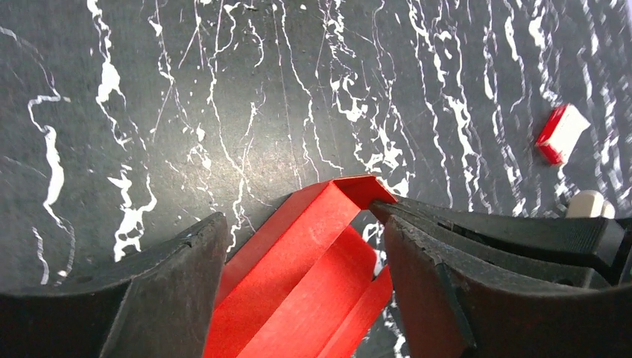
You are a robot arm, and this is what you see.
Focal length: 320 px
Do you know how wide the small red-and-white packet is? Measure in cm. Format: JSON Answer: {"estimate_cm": 4.1}
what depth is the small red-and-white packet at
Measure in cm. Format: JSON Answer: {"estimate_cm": 38.5}
